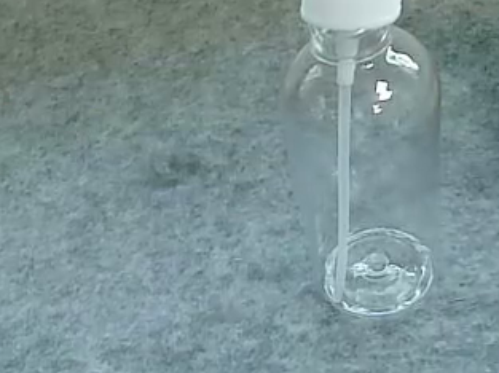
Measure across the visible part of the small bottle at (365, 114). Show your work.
Actual size ≈ 3.9 cm
Edge pixels: (284, 114), (439, 114)
Size in the image = 439 - 284 = 155 px
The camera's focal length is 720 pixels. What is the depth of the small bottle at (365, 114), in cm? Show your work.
Distance = focal length · actual size / size in the image = 720 · 3.9 / 155 = 18.1 cm
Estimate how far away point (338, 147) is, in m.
0.19
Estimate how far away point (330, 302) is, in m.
0.25
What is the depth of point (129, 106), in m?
0.34
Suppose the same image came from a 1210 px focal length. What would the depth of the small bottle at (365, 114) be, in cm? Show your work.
Distance = focal length · actual size / size in the image = 1210 · 3.9 / 155 = 30.4 cm
